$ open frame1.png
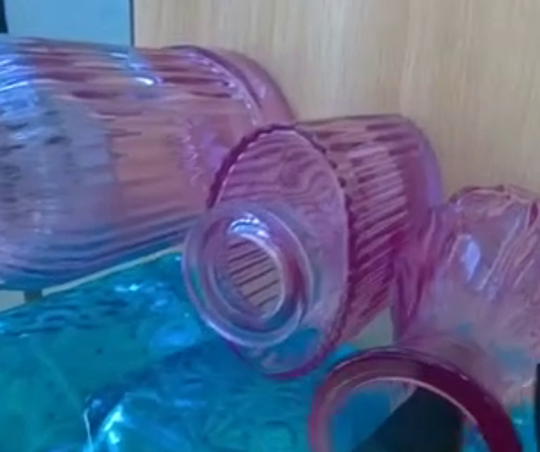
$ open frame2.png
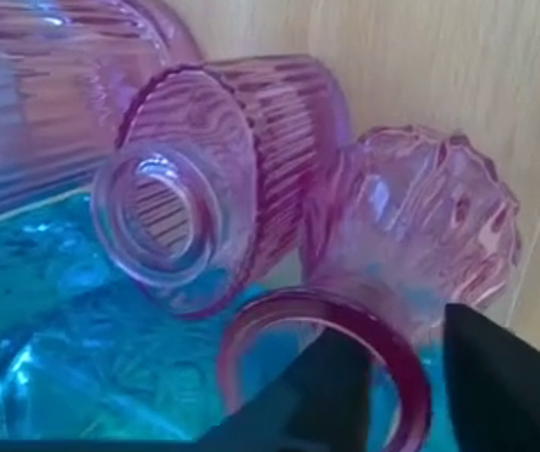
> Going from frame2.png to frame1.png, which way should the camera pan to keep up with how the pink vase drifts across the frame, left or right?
right
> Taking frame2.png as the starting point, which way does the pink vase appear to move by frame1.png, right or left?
right
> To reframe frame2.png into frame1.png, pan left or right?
left
